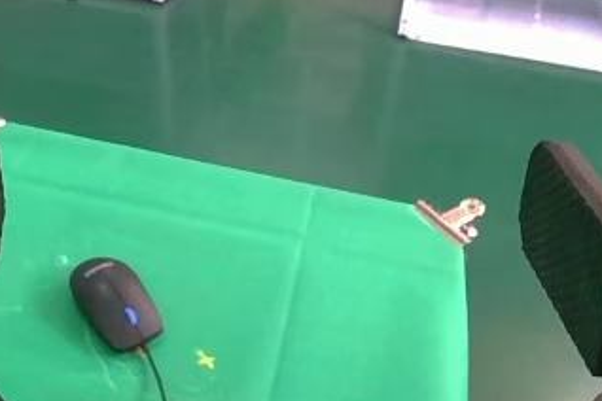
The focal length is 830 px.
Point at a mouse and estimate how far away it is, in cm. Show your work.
Location: (106, 288)
Edge pixels: (88, 261), (143, 345)
Size in the image = sqrt((143 - 88)**2 + (345 - 261)**2) = 100 px
True size ~ 9.2 cm
Distance from the camera = focal length * true size / size in the image = 830 * 9.2 / 100 = 76.4 cm
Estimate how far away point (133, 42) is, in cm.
280.1
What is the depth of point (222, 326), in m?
0.76
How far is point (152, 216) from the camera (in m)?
0.89
